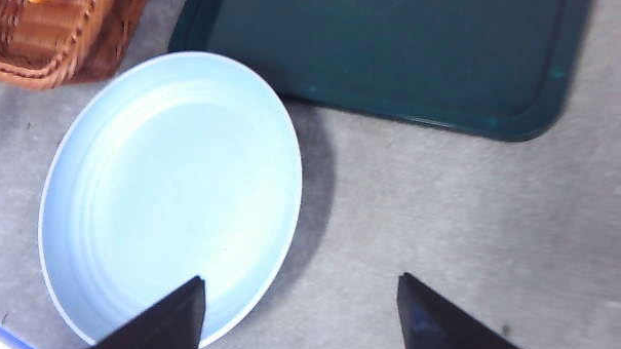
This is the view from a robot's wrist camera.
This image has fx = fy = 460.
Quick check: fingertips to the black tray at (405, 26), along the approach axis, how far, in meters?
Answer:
About 0.194m.
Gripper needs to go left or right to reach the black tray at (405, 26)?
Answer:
Right.
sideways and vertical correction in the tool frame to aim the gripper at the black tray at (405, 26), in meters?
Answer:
Right 0.064m and up 0.056m.
